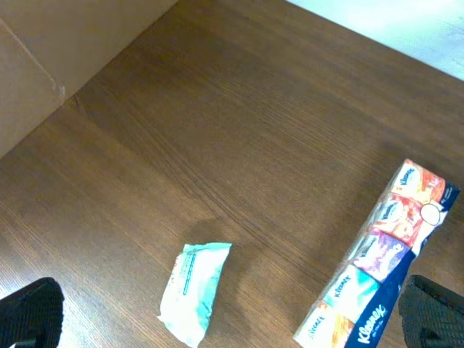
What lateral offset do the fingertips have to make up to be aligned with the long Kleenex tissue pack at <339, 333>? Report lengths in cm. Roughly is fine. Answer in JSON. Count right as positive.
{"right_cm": 10}
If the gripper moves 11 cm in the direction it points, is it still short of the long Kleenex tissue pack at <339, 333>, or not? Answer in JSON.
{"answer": true}
